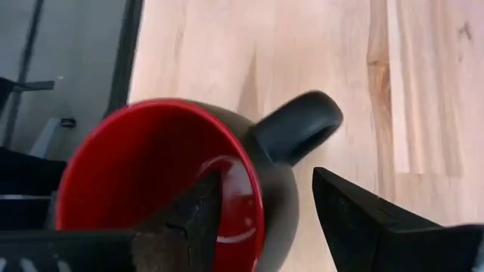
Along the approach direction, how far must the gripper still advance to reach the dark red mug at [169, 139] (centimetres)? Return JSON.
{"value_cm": 3.1}

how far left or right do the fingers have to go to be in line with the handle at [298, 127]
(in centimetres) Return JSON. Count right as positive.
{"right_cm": 1.0}

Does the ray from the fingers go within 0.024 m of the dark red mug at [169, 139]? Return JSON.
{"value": false}

